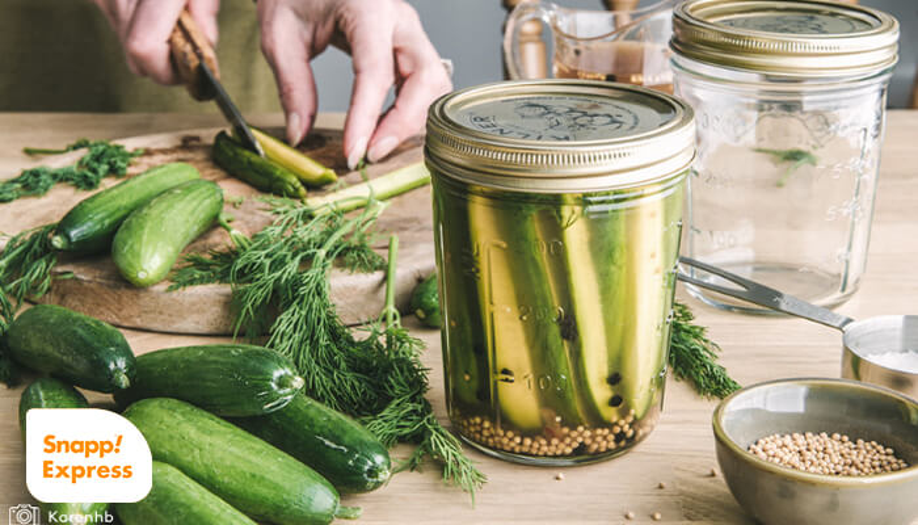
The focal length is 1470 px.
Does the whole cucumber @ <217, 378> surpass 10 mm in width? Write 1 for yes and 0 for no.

1

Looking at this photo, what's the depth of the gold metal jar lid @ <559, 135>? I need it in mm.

494 mm.

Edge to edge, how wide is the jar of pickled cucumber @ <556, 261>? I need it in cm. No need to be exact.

8 cm.

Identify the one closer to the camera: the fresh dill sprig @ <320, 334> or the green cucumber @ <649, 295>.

The green cucumber.

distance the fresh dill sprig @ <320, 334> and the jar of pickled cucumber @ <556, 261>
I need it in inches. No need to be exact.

5 in.

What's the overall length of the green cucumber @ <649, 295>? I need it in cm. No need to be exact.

8 cm.

